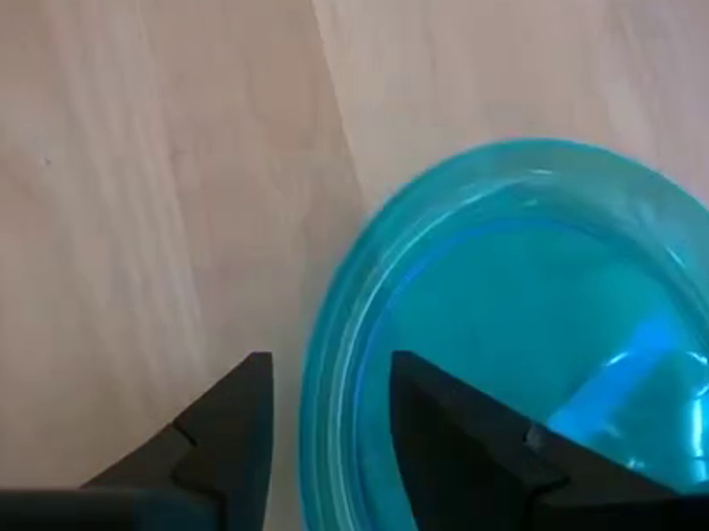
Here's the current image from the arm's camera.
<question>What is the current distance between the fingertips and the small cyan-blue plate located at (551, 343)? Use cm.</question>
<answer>~8.1 cm</answer>
